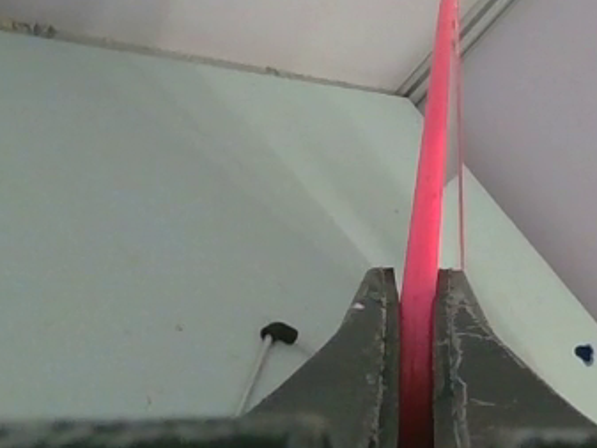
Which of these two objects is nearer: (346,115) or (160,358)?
(160,358)

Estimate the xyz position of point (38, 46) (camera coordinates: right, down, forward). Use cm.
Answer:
(-17.9, -12.5, 56.6)

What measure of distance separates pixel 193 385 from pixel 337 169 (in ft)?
1.108

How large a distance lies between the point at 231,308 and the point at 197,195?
101 mm

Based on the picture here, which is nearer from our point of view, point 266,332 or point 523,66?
point 266,332

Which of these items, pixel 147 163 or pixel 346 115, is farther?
pixel 346 115

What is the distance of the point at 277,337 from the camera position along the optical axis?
492 millimetres

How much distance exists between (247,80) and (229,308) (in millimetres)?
312

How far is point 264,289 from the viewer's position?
528 mm

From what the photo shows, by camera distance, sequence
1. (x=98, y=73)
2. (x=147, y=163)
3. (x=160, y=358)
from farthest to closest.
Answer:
(x=98, y=73) > (x=147, y=163) > (x=160, y=358)

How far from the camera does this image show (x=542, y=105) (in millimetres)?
926

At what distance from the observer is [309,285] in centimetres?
56.1

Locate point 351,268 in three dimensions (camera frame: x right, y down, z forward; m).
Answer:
(0.045, 0.035, 0.615)

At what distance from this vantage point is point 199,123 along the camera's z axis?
627 mm

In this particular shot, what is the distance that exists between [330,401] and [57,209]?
404 millimetres

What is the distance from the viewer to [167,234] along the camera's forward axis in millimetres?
507

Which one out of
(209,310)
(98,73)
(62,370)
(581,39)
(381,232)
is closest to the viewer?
(62,370)

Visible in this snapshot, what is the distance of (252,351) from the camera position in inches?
18.77

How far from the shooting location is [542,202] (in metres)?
0.935

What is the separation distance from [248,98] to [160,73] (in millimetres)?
97

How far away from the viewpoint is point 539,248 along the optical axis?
0.942m

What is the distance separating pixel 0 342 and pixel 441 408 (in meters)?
0.334

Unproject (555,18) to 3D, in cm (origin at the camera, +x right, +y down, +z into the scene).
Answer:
(32.2, -25.8, 91.0)
